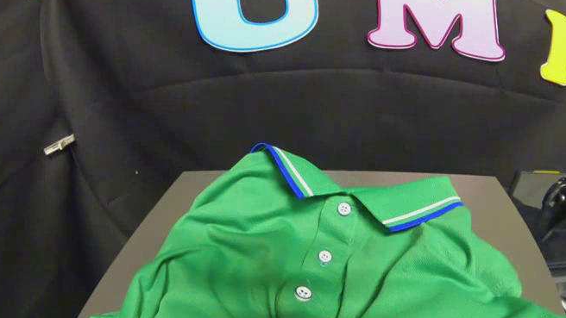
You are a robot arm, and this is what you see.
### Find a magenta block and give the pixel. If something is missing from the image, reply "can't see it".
can't see it

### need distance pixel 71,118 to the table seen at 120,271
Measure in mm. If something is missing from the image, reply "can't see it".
739

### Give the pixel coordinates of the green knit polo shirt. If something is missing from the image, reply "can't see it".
414,298

